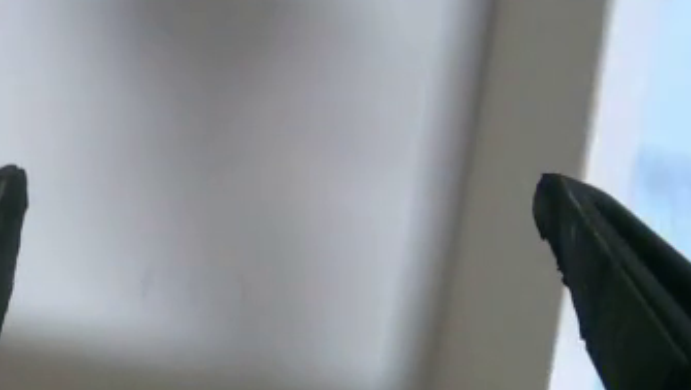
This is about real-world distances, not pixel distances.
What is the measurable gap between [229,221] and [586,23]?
0.687ft

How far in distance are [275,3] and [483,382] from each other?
24.5 centimetres

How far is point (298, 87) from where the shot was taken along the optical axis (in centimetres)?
40.7

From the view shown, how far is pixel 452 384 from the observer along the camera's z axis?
1.177ft

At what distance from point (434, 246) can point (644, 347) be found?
1.001ft

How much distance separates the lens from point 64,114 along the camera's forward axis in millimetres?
381

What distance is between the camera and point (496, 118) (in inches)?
14.75

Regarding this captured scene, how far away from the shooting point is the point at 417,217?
409 millimetres

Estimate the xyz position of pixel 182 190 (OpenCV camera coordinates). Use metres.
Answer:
(-0.096, -0.003, 0.389)

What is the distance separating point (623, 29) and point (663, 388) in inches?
8.46

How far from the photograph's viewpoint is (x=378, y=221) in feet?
1.33

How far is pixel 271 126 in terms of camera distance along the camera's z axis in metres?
0.40

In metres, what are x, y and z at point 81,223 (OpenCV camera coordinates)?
(-0.154, 0.017, 0.377)

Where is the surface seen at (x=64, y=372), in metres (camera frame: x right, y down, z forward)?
(-0.161, 0.102, 0.367)

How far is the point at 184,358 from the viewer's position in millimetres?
380

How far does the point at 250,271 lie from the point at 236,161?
65mm

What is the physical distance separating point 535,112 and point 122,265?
23.4 centimetres

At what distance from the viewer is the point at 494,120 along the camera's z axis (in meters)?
0.38
